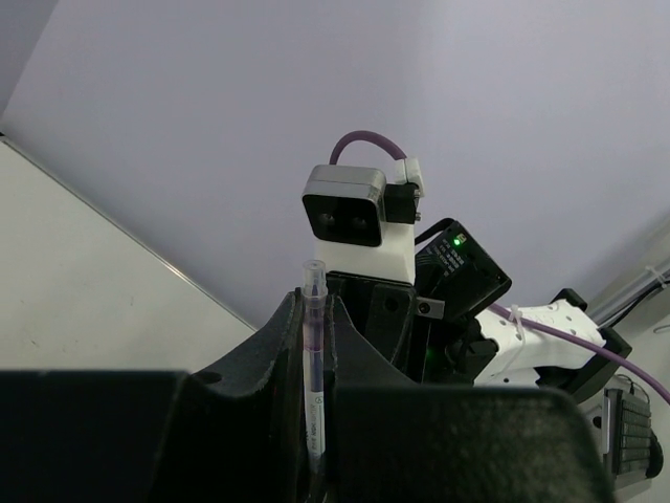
What distance is the spot at pixel (153, 325) from the camera at (m)?
Answer: I'd estimate 0.589 metres.
Tell me the distance from the viewpoint to the spot at pixel (395, 456). I need it in m.
Answer: Around 0.030 metres.
Would you say the spot at pixel (663, 340) lies more than 0.45 metres from where the camera is?
Answer: yes
In the actual world, the spot at pixel (130, 123) is how far from the spot at pixel (153, 325) (m)?
Answer: My estimate is 0.345 metres.
Say how far the spot at pixel (395, 456) is from the spot at pixel (91, 37). I need it in m.
Answer: That's roughly 0.800 metres.
Depth to the spot at pixel (272, 51), please. I need it in m.
Answer: The camera is 0.630 metres from the spot at pixel (272, 51).
How far does the camera sit from the spot at pixel (242, 284) (m)?
Answer: Estimated at 0.781 metres.
Need depth of the spot at pixel (91, 37) from the camera. I need it in m.
Answer: About 0.635 metres.
